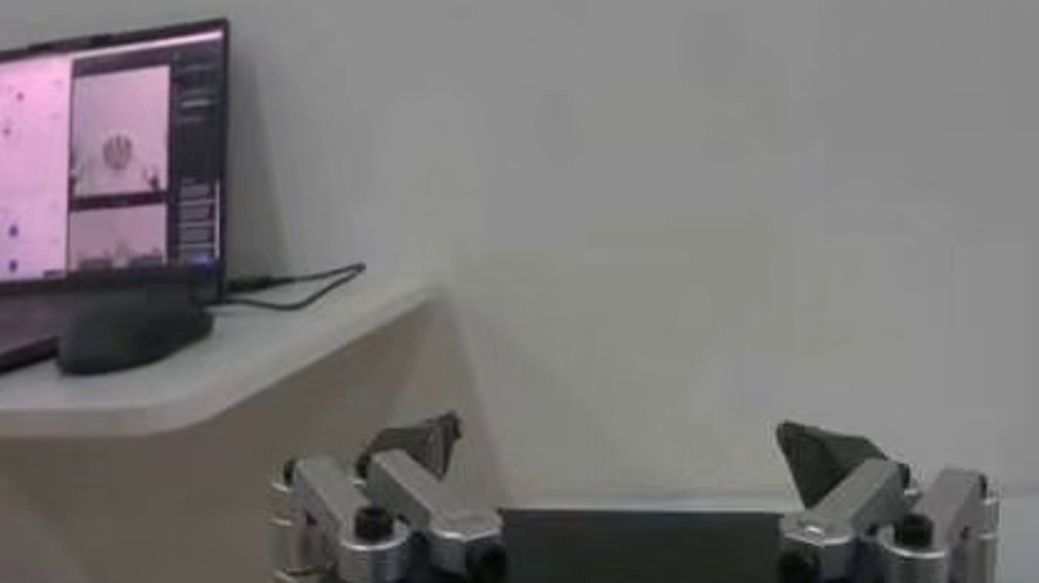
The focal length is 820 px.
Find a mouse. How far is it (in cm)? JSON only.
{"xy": [128, 330], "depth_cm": 50.9}
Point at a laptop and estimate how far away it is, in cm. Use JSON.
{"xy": [73, 128], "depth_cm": 78.7}
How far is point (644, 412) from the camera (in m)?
0.71
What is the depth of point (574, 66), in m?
0.70
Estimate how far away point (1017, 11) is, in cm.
61.4
